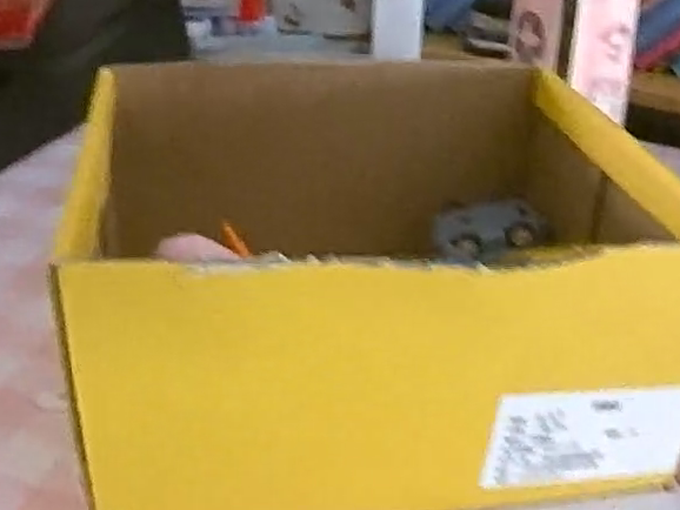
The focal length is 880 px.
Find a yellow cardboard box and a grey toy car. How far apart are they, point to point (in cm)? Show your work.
Yellow cardboard box: at (393, 380), depth ≈ 28.9 cm
Grey toy car: at (490, 227), depth ≈ 44.6 cm
Difference across the image ≈ 9.5 cm
Depth difference = 44.6 - 28.9 = 15.7 cm
Total distance = √(difference across the image² + depth difference²) = √(9.5² + 15.7²) = 18.4 cm
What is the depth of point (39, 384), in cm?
39.4
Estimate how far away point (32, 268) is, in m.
0.488
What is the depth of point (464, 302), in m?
0.275
